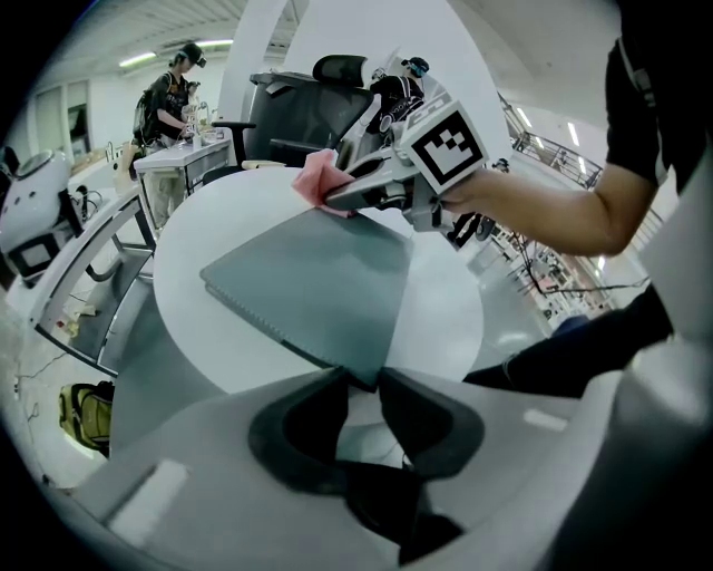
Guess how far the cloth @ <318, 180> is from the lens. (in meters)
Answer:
Estimated at 0.183 m.
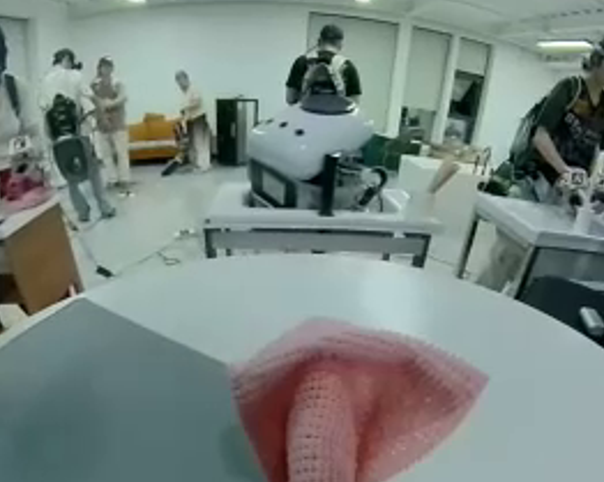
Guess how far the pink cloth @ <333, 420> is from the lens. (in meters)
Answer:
Estimated at 0.087 m.
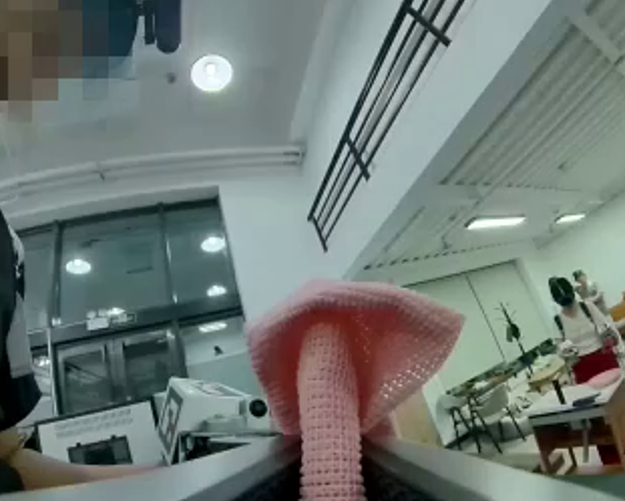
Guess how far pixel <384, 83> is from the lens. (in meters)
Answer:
Estimated at 2.688 m.
